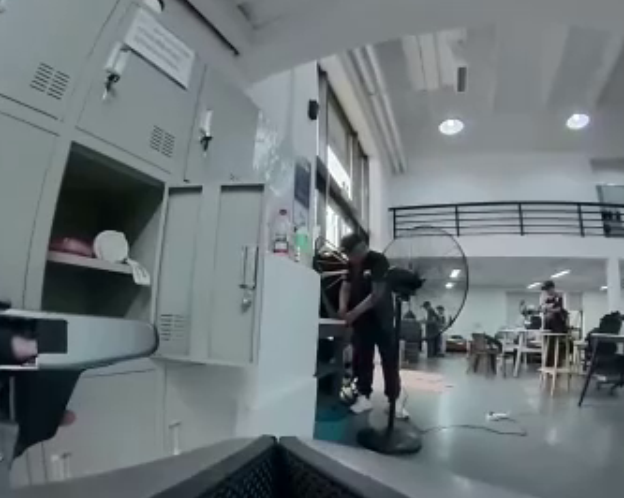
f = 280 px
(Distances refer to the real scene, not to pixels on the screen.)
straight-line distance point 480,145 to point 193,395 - 536.2 cm
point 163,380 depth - 56.6 cm
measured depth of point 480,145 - 441.8 cm
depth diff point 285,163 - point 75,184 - 71.9 cm
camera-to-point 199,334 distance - 57.4 cm
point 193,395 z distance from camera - 64.1 cm
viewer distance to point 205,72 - 77.5 cm
